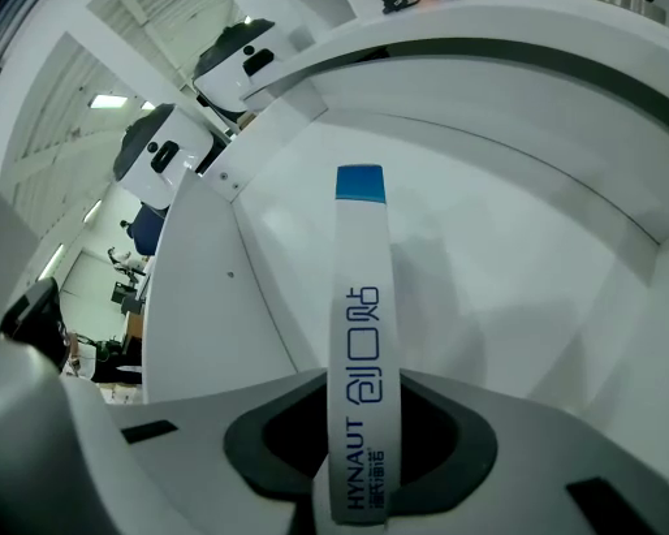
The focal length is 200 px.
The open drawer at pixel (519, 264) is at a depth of nine centimetres.
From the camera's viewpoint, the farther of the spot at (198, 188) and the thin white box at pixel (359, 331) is the spot at (198, 188).
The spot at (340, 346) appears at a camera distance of eight centimetres.
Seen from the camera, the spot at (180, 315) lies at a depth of eleven centimetres.
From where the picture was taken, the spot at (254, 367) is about thirteen centimetres away.
